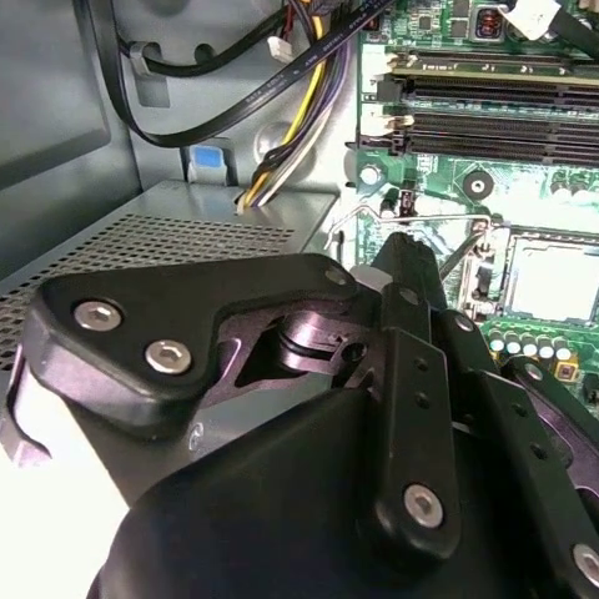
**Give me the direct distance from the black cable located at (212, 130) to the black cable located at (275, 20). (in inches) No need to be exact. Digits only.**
2

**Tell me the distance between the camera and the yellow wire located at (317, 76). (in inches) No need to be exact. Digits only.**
7

